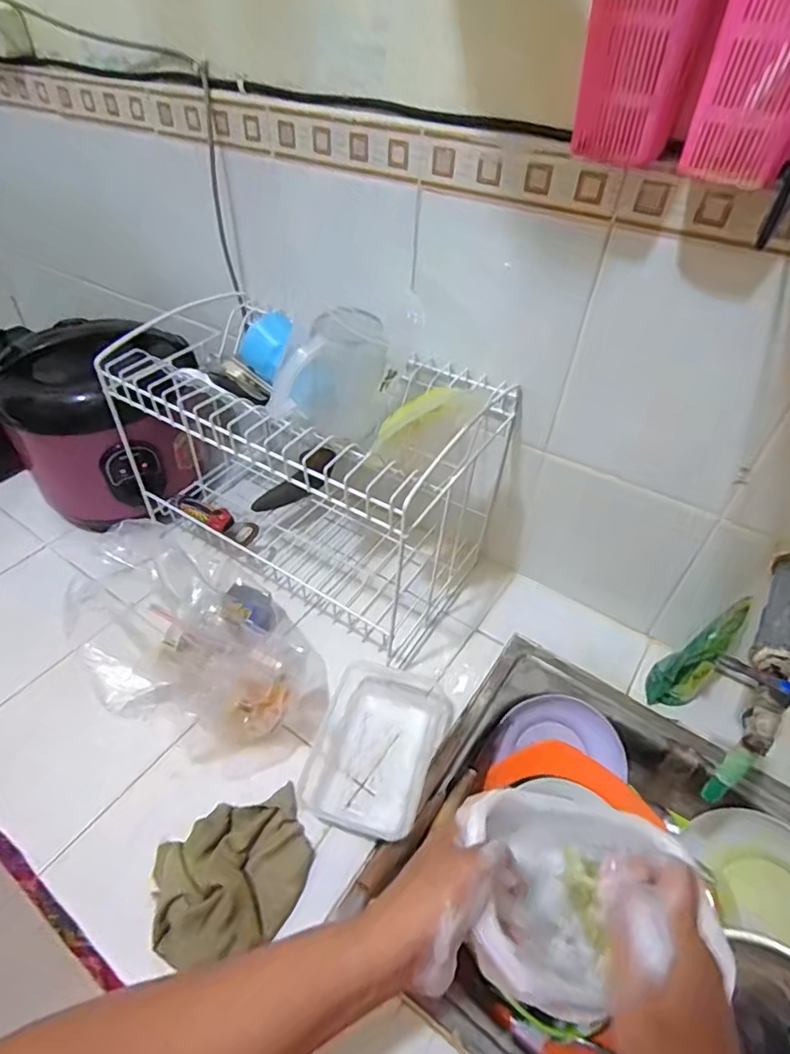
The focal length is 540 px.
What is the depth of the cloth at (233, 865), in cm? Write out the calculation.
Edges: (154, 905), (315, 853)
Actual span ≈ 15.9 cm
Span in the image = sqrt((315 - 154)^2 + (905 - 853)^2) = 169 px
Distance from the camera = focal length * actual span / span in the image = 540 * 15.9 / 169 = 50.8 cm
